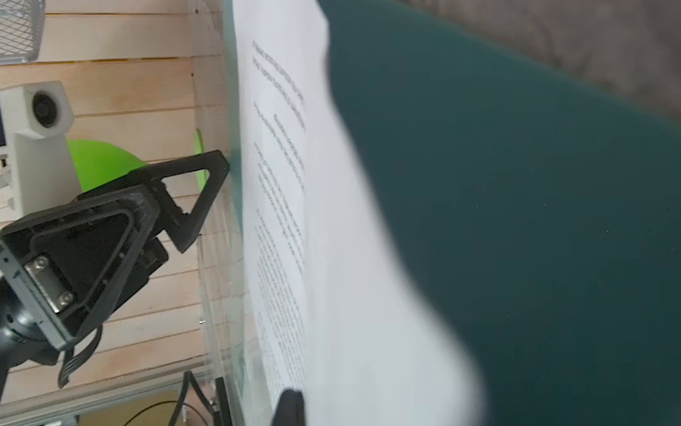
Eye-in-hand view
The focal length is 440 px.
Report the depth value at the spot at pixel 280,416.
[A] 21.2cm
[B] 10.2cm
B

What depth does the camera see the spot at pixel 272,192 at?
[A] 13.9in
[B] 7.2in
B

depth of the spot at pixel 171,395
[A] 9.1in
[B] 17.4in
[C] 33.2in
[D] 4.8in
C

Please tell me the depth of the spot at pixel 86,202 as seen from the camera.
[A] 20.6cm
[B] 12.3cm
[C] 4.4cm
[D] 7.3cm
A

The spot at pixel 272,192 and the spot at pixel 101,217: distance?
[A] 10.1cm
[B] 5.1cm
A

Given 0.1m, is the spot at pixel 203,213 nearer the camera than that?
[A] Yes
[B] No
B

